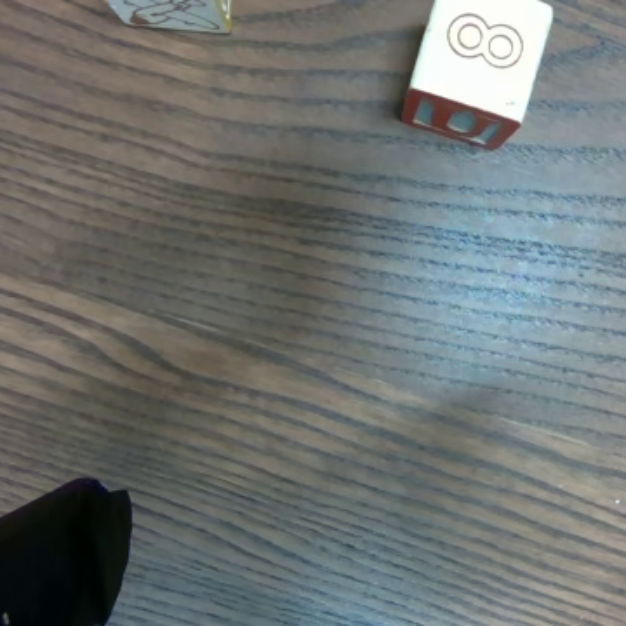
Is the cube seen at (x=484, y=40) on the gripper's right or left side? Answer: Right.
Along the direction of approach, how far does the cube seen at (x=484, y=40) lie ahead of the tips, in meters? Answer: Roughly 0.087 meters.
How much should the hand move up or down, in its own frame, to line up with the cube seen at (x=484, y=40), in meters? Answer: 0.072 meters up.
